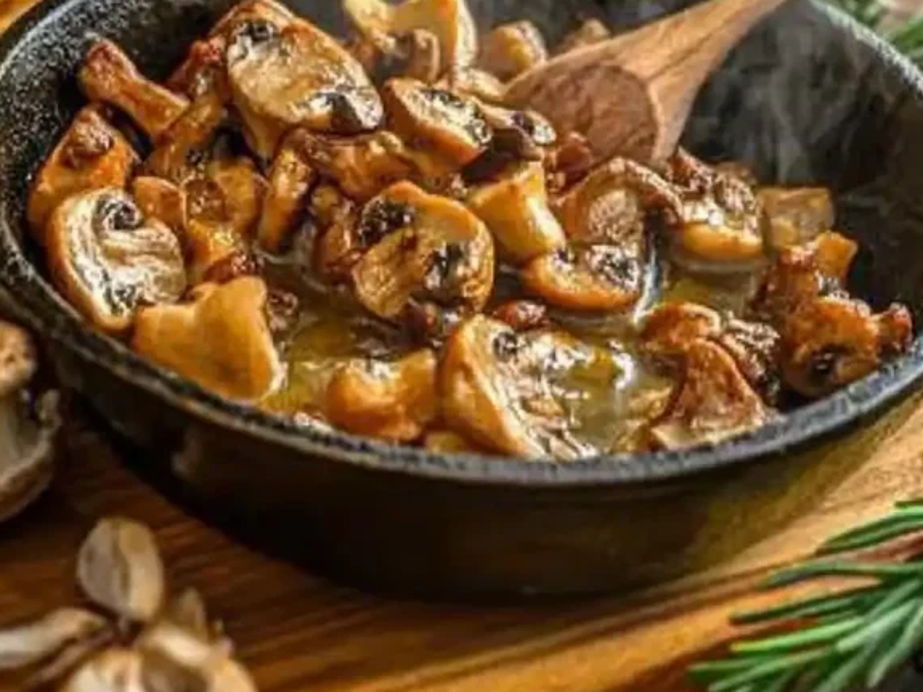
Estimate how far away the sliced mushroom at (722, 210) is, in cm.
103.2
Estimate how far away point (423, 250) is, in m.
0.989
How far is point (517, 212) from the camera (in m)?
1.004
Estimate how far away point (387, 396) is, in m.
0.949
